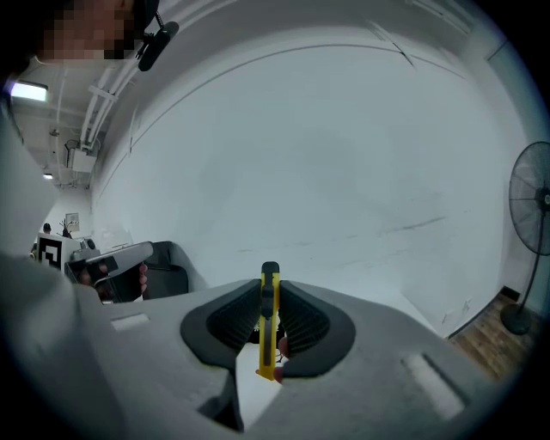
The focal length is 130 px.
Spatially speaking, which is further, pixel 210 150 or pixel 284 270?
pixel 210 150

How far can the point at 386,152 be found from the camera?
405 millimetres

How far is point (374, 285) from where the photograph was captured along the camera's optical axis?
0.438 metres

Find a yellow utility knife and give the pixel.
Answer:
(268, 325)

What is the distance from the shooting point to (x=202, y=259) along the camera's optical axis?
0.647m

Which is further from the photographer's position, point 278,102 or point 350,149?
point 278,102

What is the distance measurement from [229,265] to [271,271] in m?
0.567

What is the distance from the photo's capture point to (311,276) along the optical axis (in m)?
0.506

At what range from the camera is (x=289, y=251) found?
0.525 metres

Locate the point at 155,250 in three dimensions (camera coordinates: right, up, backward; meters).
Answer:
(-0.759, -0.208, -0.655)

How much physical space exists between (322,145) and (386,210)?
0.364 m

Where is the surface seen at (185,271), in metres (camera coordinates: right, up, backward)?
(-0.503, -0.305, -0.625)

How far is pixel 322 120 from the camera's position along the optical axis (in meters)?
0.460

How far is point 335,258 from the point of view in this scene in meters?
0.480

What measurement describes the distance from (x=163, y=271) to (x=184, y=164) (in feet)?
2.205

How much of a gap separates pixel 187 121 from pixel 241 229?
789 mm

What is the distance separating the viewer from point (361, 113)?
414 millimetres

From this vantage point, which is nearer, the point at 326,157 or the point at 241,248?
the point at 326,157
